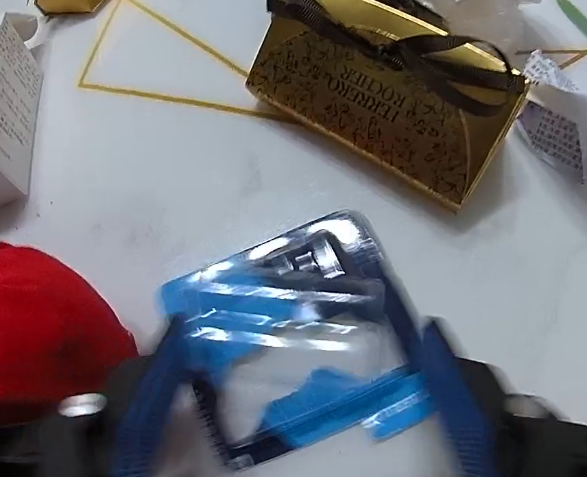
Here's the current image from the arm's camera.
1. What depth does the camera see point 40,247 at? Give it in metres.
About 0.151 metres.
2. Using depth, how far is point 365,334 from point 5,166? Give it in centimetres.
approx 15.5 centimetres
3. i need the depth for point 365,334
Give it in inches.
Maybe 5.1 inches.
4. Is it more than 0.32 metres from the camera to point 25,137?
No
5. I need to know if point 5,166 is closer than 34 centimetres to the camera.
Yes
